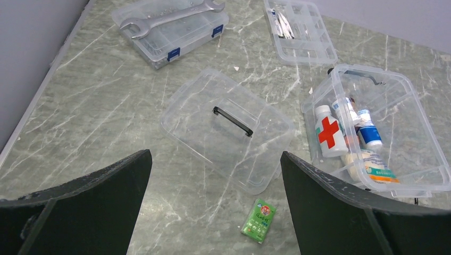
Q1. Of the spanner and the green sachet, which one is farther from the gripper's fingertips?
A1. the spanner

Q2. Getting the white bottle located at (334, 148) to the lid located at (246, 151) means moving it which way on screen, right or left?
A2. left

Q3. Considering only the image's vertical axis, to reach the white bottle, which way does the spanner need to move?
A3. down

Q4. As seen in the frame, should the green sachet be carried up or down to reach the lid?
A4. up

